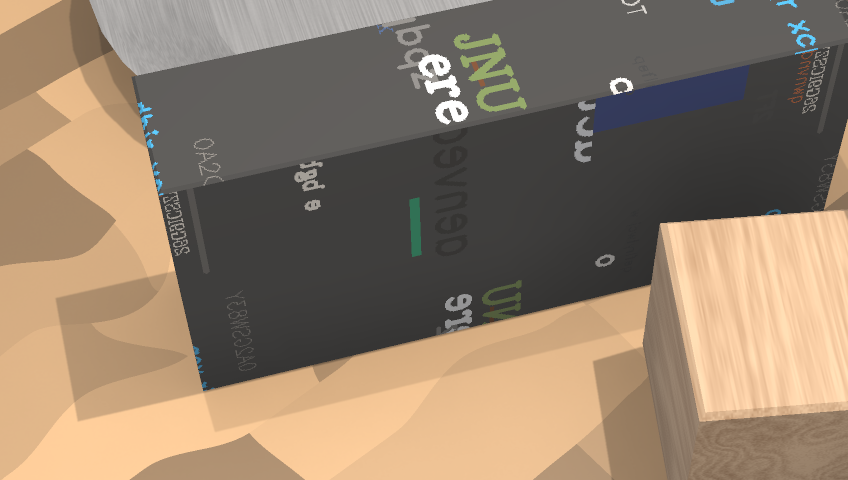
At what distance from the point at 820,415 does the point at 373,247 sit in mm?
117

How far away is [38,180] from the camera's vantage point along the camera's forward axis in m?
0.521

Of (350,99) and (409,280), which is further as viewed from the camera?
(409,280)

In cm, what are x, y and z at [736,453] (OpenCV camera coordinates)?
(7.3, 5.0, 41.7)

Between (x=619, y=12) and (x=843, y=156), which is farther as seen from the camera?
(x=843, y=156)

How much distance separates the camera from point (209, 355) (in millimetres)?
463

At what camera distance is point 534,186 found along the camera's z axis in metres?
0.443

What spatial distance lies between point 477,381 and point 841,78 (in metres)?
0.124

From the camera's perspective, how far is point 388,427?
46.9 cm

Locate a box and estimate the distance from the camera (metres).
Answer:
[476, 164], 0.430 metres

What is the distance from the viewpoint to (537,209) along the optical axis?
45.1 centimetres

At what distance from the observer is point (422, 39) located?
0.434 meters

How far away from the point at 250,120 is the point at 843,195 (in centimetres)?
18.7

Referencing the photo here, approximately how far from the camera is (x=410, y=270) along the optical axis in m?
0.457

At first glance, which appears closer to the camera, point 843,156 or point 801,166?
point 801,166

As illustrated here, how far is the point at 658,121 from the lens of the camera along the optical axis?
43.6 centimetres

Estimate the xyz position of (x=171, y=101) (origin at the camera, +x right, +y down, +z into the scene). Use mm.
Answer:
(-60, -33, 423)

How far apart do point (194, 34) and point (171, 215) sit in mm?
142
